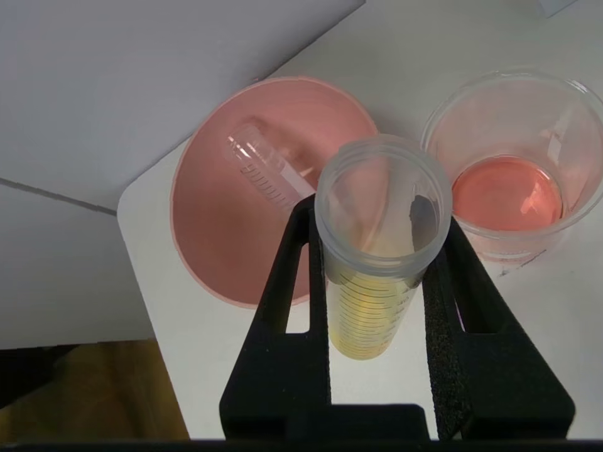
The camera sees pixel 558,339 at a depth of 0.237 m.
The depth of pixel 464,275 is 0.092 m.
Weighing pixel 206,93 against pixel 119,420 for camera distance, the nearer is pixel 206,93.
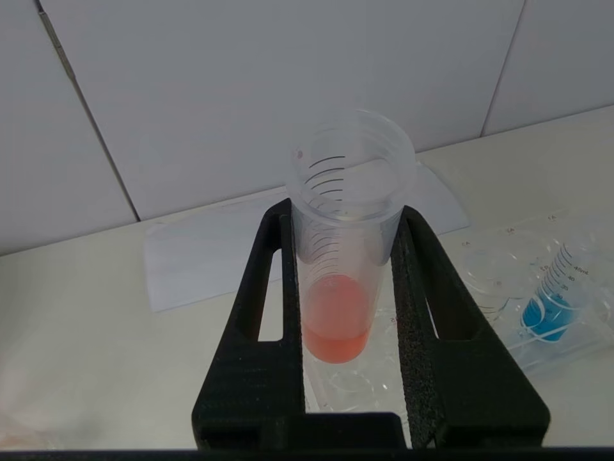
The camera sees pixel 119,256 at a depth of 0.383 m.
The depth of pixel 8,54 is 0.279 m.
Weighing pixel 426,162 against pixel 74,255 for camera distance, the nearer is pixel 74,255.
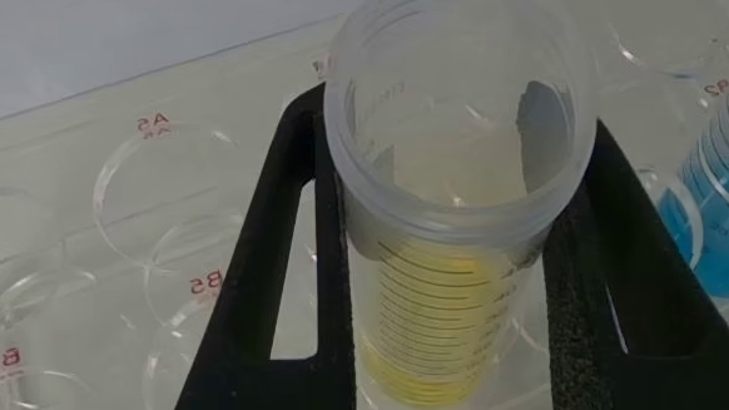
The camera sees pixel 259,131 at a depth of 0.241 m.
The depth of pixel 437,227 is 0.100 m.
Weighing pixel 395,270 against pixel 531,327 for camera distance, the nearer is pixel 395,270.
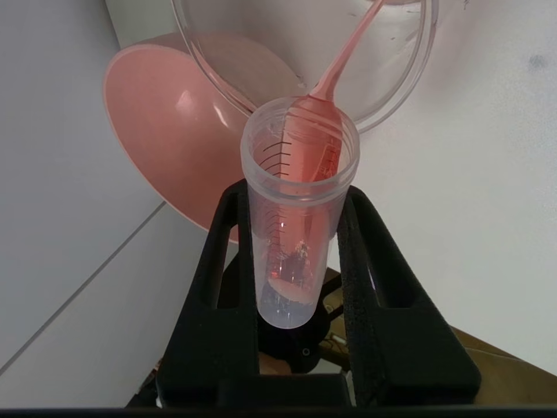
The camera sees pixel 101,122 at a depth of 0.320 m.
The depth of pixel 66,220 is 0.327 m.
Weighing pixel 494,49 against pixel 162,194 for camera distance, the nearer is pixel 494,49.
